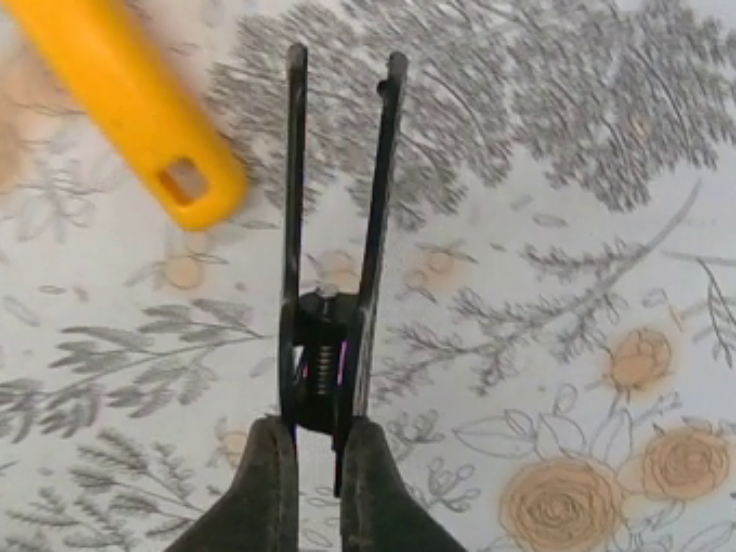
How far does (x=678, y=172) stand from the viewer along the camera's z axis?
23.9 centimetres

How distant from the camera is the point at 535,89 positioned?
0.234 m

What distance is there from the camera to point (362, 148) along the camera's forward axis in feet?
0.794

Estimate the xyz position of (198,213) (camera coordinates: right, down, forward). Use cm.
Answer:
(-4.5, -1.7, 22.7)

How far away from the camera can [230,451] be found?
0.905 feet

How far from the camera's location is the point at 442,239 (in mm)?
249

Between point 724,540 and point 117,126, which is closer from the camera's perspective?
point 117,126

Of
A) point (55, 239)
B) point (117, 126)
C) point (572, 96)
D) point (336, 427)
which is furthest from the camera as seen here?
point (55, 239)

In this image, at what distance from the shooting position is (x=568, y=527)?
10.92 inches

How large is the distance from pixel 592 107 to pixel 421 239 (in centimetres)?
5.9

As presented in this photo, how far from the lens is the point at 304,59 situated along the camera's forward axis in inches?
9.11

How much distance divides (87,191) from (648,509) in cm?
20.2

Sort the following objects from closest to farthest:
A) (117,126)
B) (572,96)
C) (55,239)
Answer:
(117,126) < (572,96) < (55,239)

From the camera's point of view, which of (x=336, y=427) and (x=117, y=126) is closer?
(x=336, y=427)

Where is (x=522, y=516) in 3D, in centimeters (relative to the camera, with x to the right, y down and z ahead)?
(5.1, 7.9, 27.7)

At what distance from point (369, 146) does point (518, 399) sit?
0.090m

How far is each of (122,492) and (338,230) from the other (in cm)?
12.0

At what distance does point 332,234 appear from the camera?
250 millimetres

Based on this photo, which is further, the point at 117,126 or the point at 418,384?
the point at 418,384

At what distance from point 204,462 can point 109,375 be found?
0.042 meters

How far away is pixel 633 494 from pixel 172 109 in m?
0.184

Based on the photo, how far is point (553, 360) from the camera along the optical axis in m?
0.259

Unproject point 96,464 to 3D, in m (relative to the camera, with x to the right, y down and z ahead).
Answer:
(-0.092, 0.064, 0.280)
